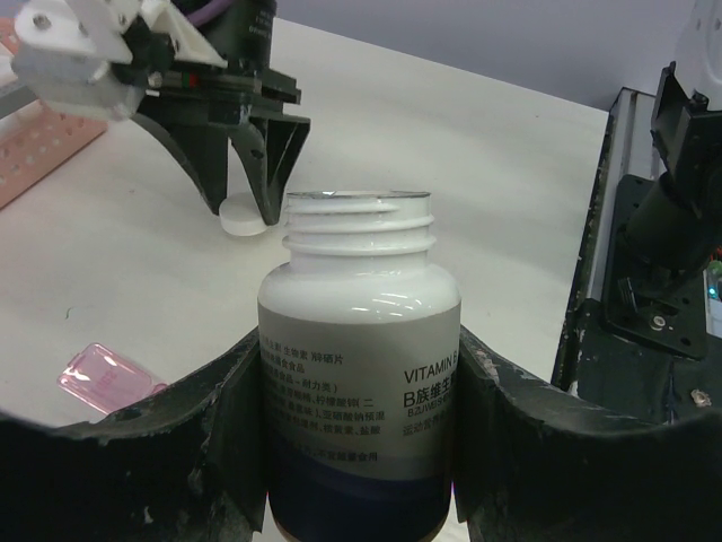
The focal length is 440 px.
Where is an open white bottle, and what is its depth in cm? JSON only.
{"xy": [358, 282], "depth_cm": 8.9}
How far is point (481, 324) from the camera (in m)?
0.31
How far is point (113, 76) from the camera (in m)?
0.17
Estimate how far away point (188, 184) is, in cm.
38.2
